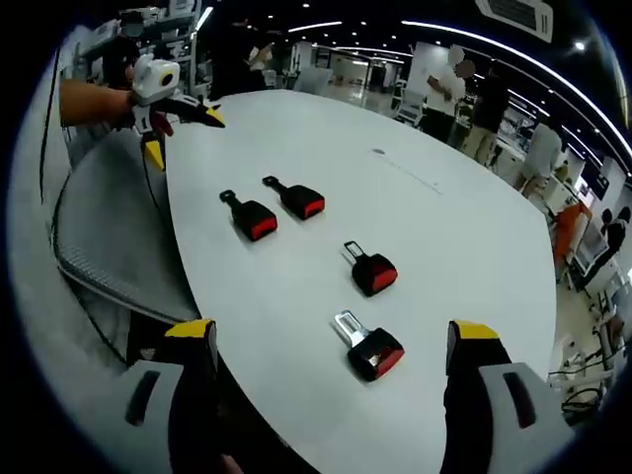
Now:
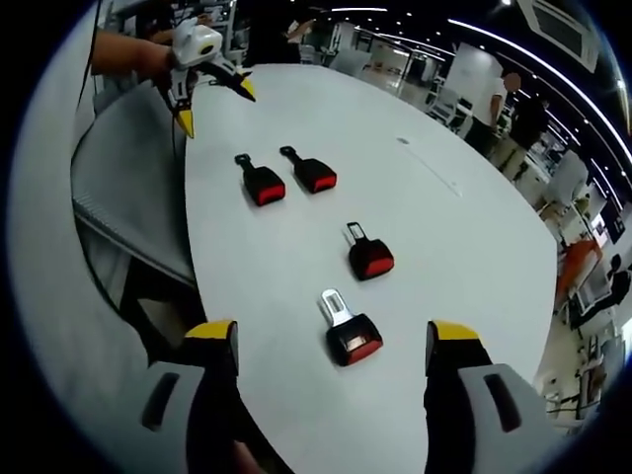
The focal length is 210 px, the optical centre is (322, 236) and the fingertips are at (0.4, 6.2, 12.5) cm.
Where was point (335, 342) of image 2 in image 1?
[358, 360]
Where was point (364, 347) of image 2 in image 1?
[388, 358]
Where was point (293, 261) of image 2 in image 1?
[299, 289]
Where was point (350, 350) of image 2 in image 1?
[375, 364]
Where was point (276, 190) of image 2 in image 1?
[268, 222]
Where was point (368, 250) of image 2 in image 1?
[370, 266]
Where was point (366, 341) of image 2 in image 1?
[389, 352]
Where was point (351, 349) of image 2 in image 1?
[376, 364]
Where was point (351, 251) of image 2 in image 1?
[353, 270]
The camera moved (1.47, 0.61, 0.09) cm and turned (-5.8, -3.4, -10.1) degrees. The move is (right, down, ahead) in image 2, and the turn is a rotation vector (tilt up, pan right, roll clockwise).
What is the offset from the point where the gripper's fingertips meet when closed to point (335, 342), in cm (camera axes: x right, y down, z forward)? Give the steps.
In image 1: (358, 360)
Lens distortion: too large to triangulate
Estimated depth: about 20.2 cm
Right of the camera: about 1.4 cm
Down from the camera: about 11.2 cm
Offset = (right, down, depth) - fingertips = (1.4, 11.2, 20.2) - (0.4, 6.2, 12.5) = (1.0, 5.0, 7.7) cm
Between the fingers? no
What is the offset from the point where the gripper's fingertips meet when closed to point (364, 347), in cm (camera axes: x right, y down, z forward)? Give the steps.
In image 1: (388, 358)
Lens distortion: too large to triangulate
Estimated depth: about 19.6 cm
Right of the camera: about 4.5 cm
Down from the camera: about 11.7 cm
Offset = (right, down, depth) - fingertips = (4.5, 11.7, 19.6) - (0.4, 6.2, 12.5) = (4.1, 5.5, 7.1) cm
Between the fingers? no
